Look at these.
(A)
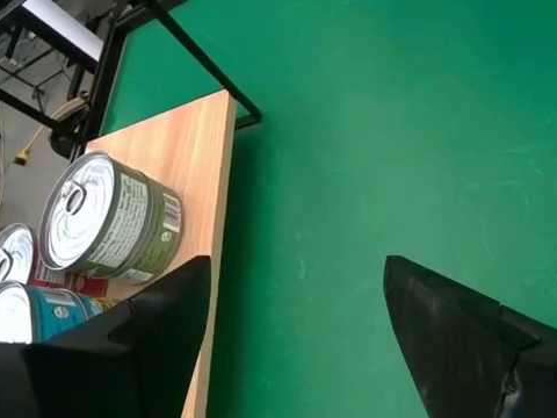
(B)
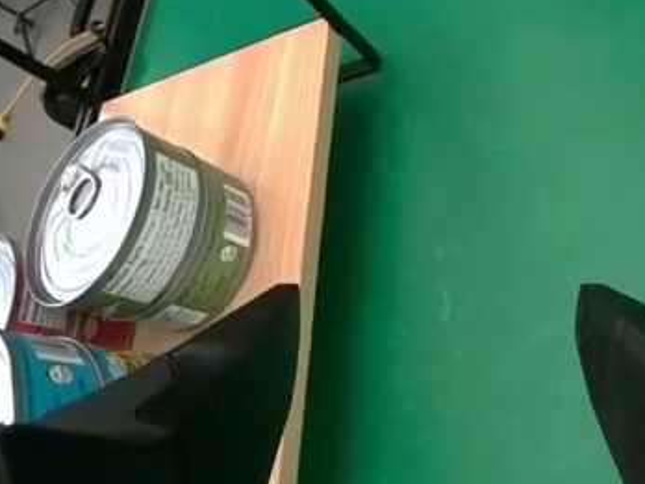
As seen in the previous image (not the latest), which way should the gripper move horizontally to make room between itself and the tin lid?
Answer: right
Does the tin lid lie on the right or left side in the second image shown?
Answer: left
